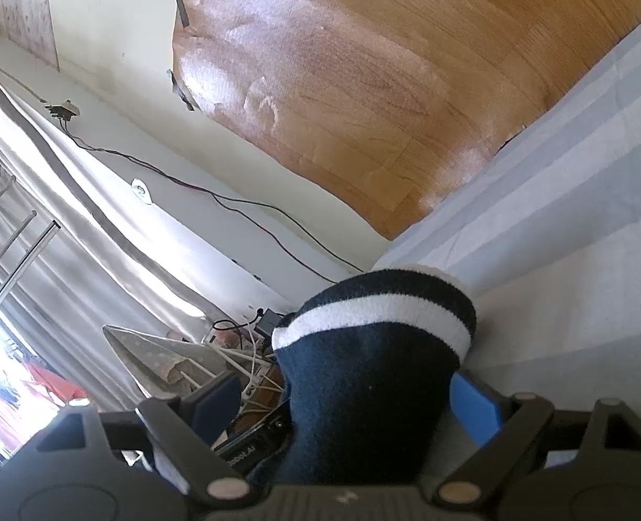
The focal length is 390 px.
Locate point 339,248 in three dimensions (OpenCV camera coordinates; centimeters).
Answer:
(4.2, -2.7, 85.6)

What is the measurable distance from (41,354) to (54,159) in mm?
1405

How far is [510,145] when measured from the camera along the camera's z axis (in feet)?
1.394

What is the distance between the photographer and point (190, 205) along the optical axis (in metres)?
0.858

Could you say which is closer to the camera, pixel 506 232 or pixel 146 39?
pixel 506 232

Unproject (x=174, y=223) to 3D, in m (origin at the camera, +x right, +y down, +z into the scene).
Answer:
(-0.342, -0.090, 0.864)

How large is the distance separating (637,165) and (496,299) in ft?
0.377

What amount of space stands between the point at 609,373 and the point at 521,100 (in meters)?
0.405

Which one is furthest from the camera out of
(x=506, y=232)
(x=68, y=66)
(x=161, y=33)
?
(x=68, y=66)

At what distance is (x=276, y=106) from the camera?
0.625m

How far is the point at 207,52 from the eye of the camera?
600mm

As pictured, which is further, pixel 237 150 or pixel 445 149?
pixel 237 150

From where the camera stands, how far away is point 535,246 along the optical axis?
0.206 metres

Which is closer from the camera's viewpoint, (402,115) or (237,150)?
(402,115)

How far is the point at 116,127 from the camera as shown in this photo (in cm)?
85.2

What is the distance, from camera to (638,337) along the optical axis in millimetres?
93

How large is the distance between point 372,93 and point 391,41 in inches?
3.55

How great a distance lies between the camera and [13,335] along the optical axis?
1747mm

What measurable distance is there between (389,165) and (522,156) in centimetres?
27.5

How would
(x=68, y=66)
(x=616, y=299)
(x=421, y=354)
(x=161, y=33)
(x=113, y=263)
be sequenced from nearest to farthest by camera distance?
(x=616, y=299)
(x=421, y=354)
(x=161, y=33)
(x=68, y=66)
(x=113, y=263)

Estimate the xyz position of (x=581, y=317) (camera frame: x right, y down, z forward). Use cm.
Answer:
(10.4, 2.1, 12.9)

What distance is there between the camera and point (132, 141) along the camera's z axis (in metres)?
0.857

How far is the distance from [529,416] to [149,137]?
0.989 m
